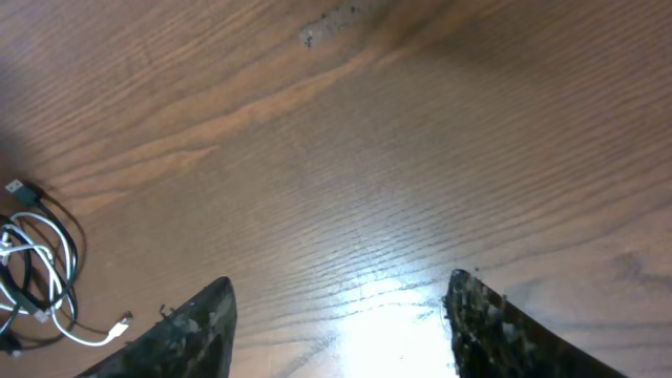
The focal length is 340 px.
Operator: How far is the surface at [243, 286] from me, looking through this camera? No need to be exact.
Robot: About 29 cm
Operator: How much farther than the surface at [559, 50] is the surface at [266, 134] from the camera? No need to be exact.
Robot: About 6 cm
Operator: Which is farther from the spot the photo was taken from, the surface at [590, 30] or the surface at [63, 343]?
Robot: The surface at [63, 343]
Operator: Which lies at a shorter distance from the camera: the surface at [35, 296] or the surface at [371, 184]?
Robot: The surface at [371, 184]
